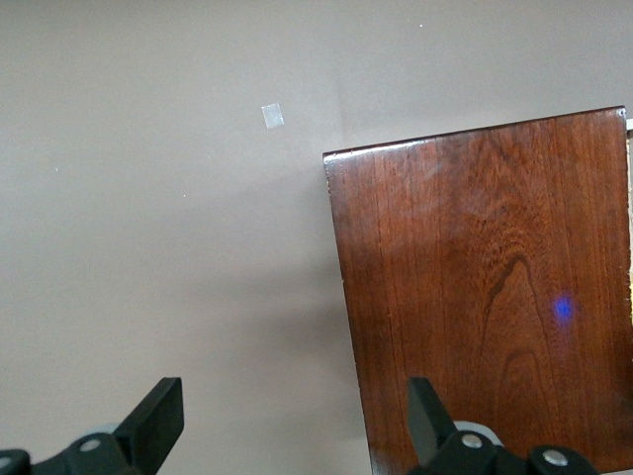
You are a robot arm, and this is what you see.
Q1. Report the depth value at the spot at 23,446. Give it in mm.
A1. 586 millimetres.

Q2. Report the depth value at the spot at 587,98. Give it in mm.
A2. 504 millimetres.

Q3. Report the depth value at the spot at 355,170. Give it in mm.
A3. 322 millimetres.

